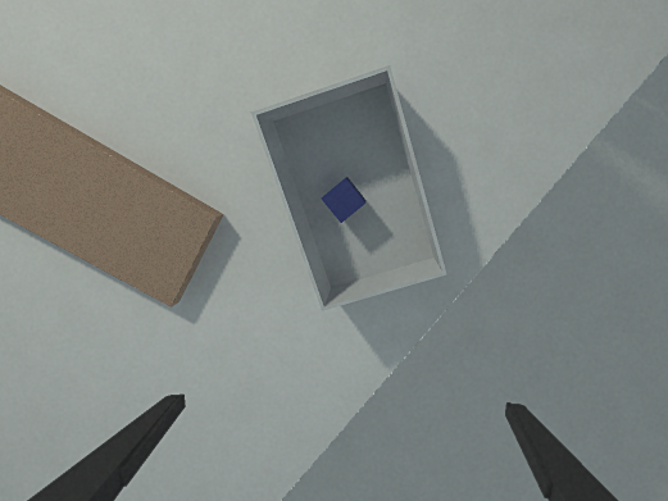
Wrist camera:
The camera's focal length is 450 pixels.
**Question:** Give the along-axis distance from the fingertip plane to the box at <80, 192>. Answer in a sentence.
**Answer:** In the pointing direction, the distance still to close between the jaws and the box at <80, 192> is 34 cm.

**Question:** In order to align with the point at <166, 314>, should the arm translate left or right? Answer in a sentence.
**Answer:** Horizontally, the point at <166, 314> is offset from the gripper to the left.

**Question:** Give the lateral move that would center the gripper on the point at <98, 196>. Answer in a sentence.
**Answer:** The lateral move that lines the hand up with the point at <98, 196> is 27 cm to the left.

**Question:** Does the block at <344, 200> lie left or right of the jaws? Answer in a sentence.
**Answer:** To reach the block at <344, 200>, the hand has to go left.

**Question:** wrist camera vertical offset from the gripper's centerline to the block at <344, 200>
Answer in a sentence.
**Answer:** The TCP, moving up or down in the tool frame to center on the block at <344, 200>, needs to go 2 cm up.

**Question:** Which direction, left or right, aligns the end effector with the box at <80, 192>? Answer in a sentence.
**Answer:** For alignment with the box at <80, 192>, the direction of travel is left.

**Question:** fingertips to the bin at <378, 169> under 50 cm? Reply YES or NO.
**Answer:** YES

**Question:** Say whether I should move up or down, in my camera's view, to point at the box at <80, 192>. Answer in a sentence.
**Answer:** To point right at the box at <80, 192>, the image-frame shift for the gripper is up.

